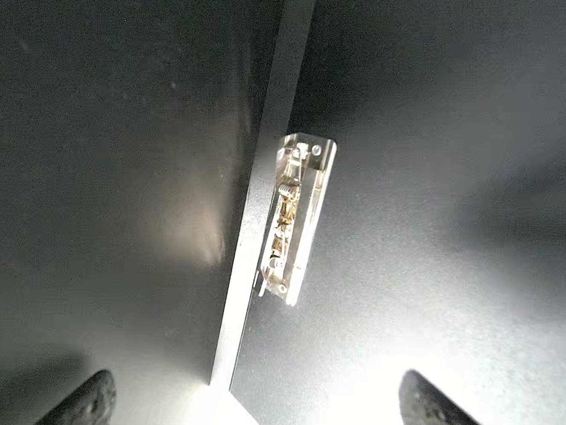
[INFO] fingertips to the folder at (483, 284): 10.3 centimeters
